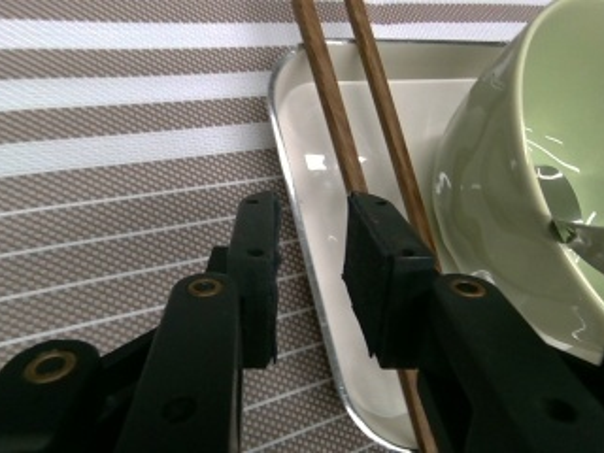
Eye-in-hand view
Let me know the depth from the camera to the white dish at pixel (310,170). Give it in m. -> 0.159 m
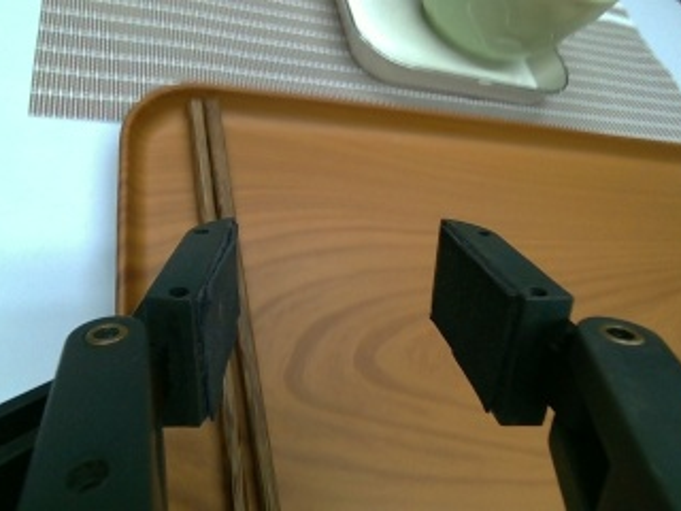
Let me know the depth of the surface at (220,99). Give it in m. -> 0.194 m
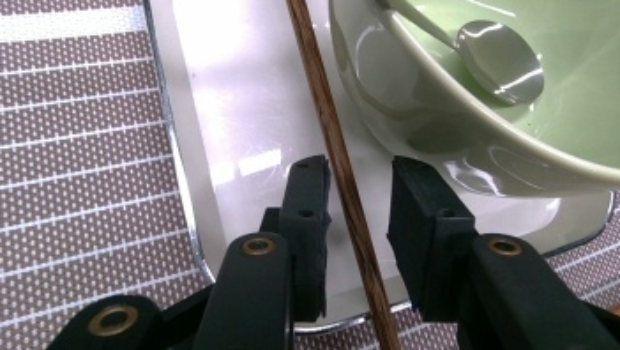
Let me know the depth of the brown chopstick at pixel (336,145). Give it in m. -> 0.102 m
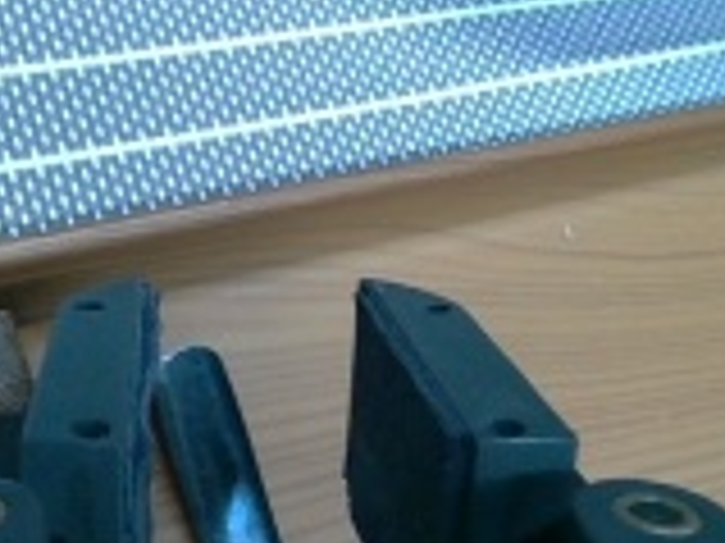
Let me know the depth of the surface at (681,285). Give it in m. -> 0.167 m
